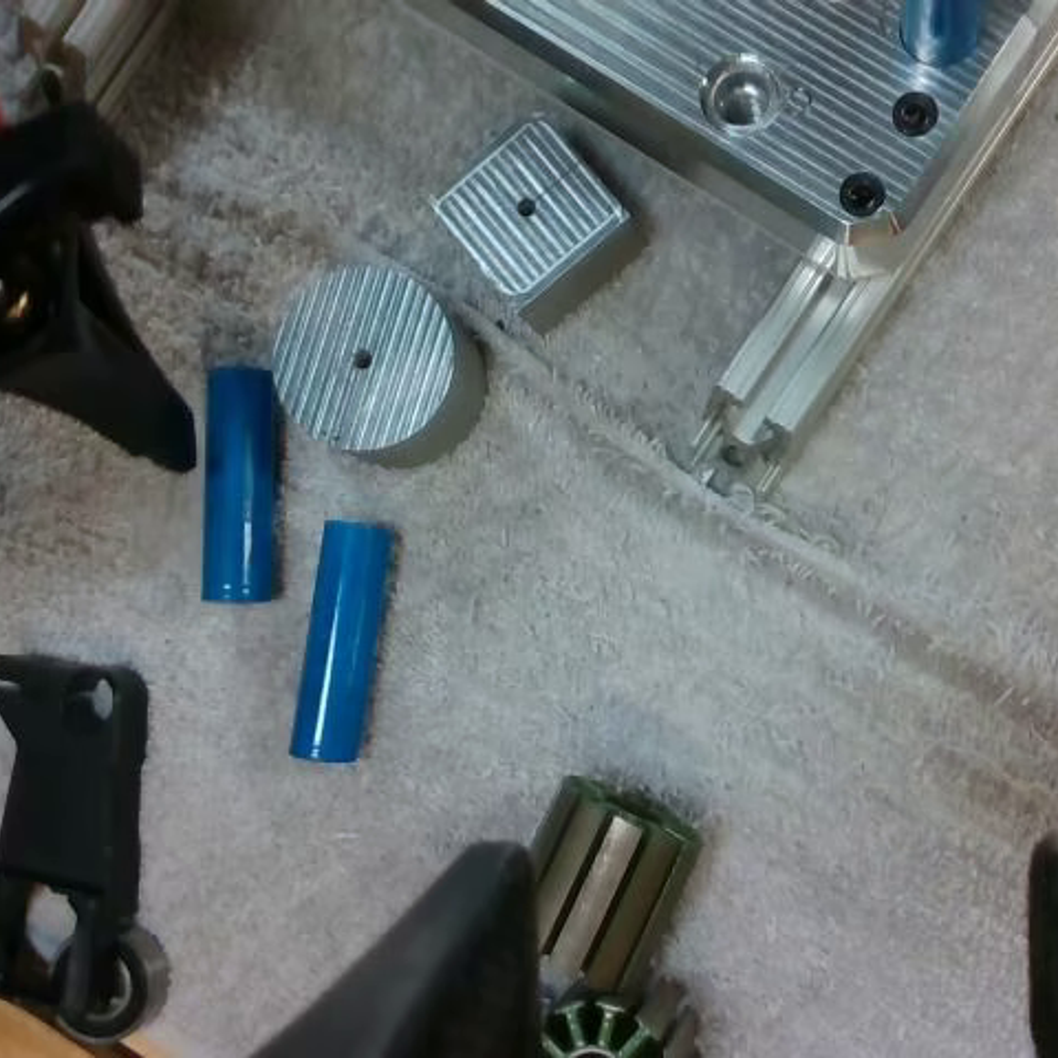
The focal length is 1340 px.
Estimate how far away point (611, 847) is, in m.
0.323
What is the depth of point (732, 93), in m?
0.314
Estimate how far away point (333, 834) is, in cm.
36.5
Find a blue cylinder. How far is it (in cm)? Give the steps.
Position in the image: (353, 567)
Endpoints: (325, 761), (361, 523)
Size in pixels = √((361 − 325)² + (761 − 523)²) = 241 px
Real size ≈ 6.3 cm
Depth = focal length × real size / size in pixels = 1340 × 6.3 / 241 = 35.0 cm
